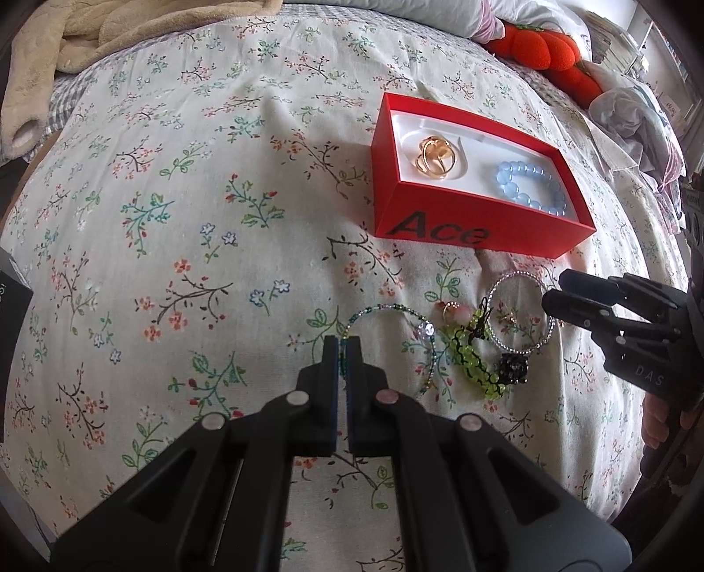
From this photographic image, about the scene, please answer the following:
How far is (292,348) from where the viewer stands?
13.9 cm

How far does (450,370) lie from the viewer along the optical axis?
0.14 m

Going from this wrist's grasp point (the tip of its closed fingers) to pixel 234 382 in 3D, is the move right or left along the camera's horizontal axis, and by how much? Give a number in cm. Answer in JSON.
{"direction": "left", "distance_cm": 5.4}

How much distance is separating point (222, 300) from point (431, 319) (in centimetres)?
12.3

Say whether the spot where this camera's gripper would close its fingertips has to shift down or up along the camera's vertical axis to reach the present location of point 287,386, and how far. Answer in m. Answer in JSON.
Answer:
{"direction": "down", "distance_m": 0.022}

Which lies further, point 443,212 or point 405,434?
point 443,212

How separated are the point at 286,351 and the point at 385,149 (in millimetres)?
132

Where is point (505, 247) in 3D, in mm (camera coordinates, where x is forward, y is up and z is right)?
(179, 22, 127)

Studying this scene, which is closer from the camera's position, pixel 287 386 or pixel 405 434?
pixel 405 434

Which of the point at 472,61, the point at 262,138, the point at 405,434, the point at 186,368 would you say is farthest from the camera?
the point at 472,61

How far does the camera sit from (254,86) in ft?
0.78

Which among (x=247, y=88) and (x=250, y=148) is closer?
(x=250, y=148)

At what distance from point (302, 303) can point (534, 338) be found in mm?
166

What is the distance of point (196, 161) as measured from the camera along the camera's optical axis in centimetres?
17.5

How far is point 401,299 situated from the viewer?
15.8 centimetres

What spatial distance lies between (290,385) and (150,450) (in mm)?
92

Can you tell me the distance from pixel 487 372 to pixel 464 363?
1.7 centimetres

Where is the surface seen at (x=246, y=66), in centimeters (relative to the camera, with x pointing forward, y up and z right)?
(26.5, 28.2, -12.5)

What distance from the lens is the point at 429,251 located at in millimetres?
179

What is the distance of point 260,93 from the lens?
0.729ft

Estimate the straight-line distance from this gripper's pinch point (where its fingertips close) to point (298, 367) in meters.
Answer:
0.03

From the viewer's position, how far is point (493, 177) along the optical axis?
0.546 feet

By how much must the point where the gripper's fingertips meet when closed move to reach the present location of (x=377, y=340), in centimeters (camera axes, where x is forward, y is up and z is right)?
(1.7, -0.1, 2.1)

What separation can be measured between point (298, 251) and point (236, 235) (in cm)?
4.1

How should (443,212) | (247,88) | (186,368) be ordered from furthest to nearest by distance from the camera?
1. (247,88)
2. (443,212)
3. (186,368)

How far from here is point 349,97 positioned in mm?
254

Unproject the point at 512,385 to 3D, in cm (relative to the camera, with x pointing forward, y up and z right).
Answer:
(14.8, -7.5, 11.9)
